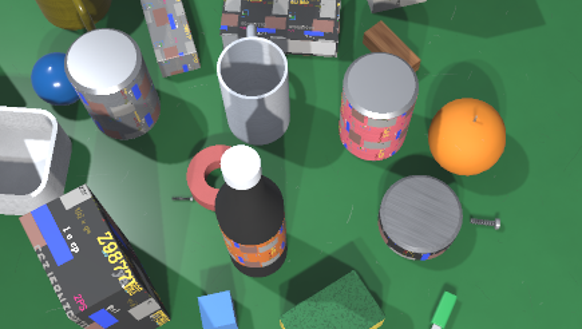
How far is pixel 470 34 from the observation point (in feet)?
2.89

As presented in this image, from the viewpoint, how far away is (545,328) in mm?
746

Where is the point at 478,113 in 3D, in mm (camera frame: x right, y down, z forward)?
(190, -52, 759)

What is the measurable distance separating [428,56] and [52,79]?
1.351 ft

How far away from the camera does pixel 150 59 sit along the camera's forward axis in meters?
0.87

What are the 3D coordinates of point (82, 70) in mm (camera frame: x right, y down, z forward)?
(-199, -90, 743)

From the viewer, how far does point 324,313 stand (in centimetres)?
71.7

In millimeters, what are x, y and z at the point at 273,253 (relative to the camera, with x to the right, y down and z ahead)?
(-16, 84, 713)

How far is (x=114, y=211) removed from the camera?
0.80 metres

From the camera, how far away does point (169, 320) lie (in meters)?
0.76

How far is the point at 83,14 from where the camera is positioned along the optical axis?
2.684 feet

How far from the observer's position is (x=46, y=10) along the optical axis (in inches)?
34.02

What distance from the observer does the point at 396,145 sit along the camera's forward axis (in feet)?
2.61
